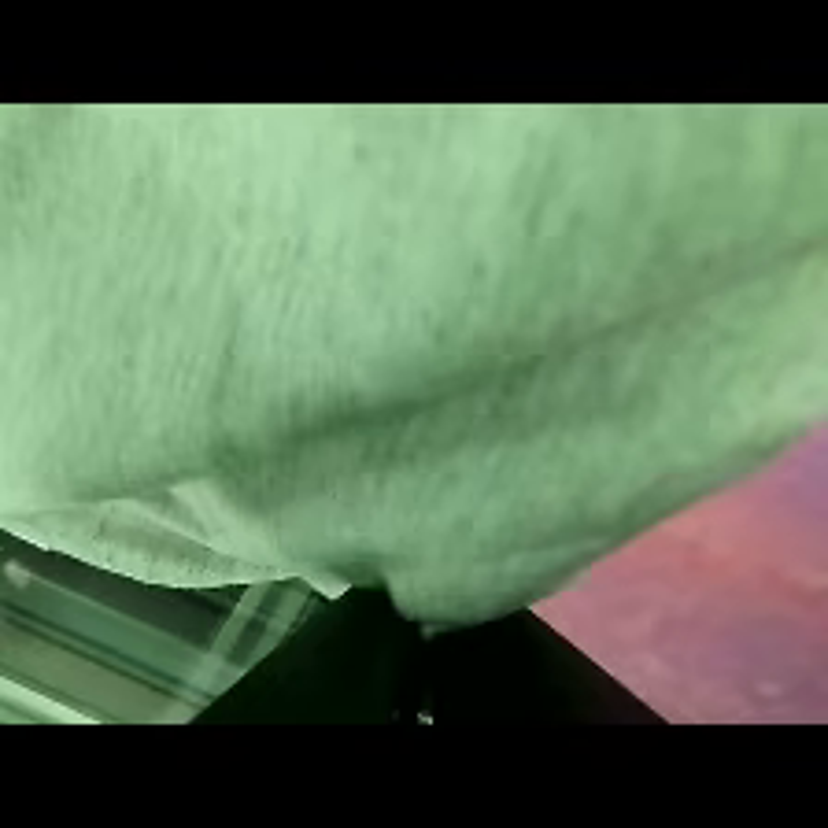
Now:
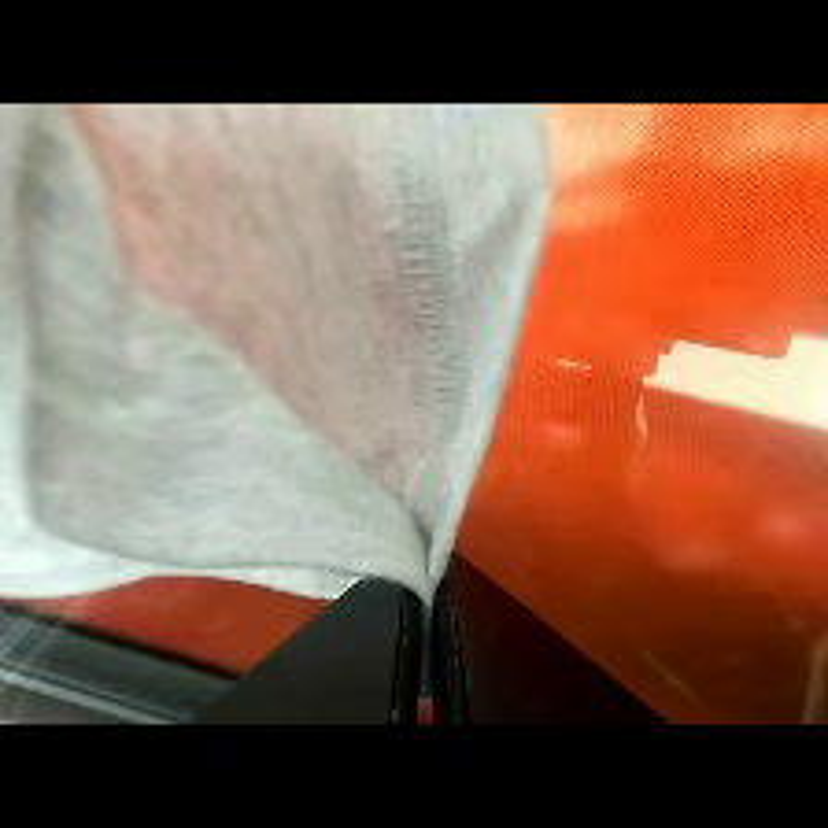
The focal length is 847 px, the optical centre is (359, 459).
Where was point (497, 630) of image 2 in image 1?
on the gripper
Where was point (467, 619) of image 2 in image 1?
on the gripper
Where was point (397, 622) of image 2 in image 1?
on the gripper
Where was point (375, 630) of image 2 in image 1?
on the gripper
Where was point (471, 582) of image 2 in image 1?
on the gripper
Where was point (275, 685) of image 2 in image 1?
on the gripper
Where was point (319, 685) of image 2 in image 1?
on the gripper
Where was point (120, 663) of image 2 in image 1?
out of view
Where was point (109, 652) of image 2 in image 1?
out of view
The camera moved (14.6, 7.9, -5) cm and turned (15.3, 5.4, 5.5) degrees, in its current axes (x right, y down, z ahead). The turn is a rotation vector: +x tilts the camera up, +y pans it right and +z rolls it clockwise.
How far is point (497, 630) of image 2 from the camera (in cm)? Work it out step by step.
Match in image 1: it moves with the camera, so can't triangulate
Estimated depth ≈ 13.1 cm
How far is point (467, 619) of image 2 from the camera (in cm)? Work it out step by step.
Match in image 1: it moves with the camera, so can't triangulate
Estimated depth ≈ 13.9 cm
